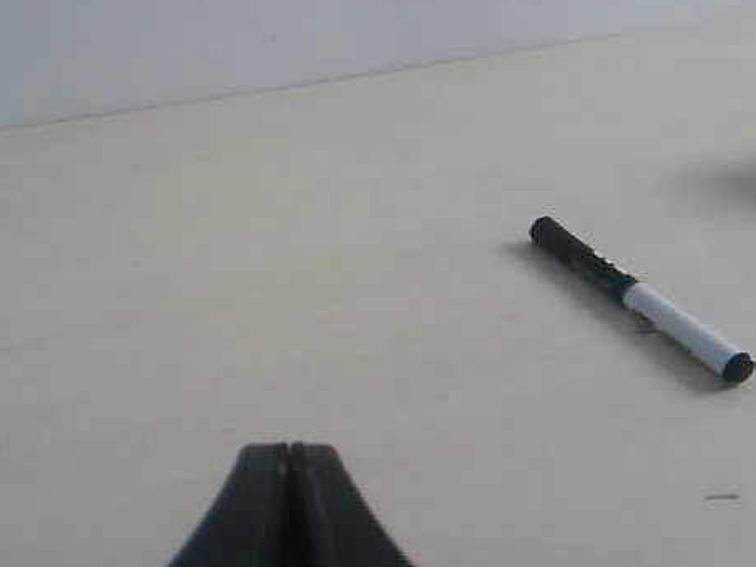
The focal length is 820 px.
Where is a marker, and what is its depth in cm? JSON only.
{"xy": [708, 348], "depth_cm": 37.8}
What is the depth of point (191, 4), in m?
0.630
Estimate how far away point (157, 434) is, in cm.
36.8
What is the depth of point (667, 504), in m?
0.324
